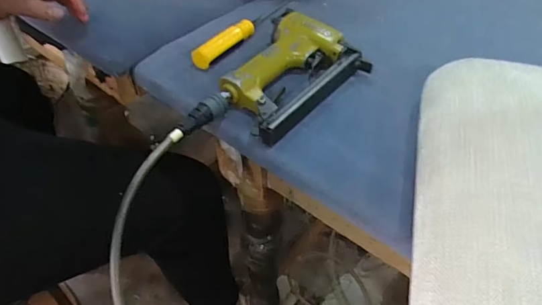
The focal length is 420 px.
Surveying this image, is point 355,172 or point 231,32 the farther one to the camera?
point 231,32

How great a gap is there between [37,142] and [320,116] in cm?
45.8

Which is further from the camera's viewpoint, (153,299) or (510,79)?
(153,299)

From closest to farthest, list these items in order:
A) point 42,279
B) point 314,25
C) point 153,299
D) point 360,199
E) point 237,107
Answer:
point 360,199 → point 237,107 → point 314,25 → point 42,279 → point 153,299

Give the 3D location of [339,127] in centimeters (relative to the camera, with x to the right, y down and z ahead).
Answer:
(7.5, -2.8, 45.6)

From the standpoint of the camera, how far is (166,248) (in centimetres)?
76.8

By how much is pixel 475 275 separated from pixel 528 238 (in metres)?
0.049

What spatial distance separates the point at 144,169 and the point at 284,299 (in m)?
0.765

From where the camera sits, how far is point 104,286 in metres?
1.175

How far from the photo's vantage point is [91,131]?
4.500 feet

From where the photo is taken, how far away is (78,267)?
2.351 feet

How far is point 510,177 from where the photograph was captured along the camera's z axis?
0.318 meters

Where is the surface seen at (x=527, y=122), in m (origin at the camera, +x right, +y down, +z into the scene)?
(0.222, -0.026, 0.361)

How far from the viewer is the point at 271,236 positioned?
71.9 centimetres

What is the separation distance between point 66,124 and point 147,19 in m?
0.784

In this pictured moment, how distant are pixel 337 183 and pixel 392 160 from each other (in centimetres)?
6.2

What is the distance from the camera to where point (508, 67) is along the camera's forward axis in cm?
42.1

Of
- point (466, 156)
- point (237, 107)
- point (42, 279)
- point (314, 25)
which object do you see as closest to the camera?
point (466, 156)

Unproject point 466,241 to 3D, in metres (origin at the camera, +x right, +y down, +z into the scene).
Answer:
(0.134, 0.061, 0.286)

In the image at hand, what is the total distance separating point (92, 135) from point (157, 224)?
2.541 feet

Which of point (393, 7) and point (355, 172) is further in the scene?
point (393, 7)

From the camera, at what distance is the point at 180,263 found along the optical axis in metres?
0.813

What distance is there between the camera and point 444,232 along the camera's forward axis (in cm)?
29.8
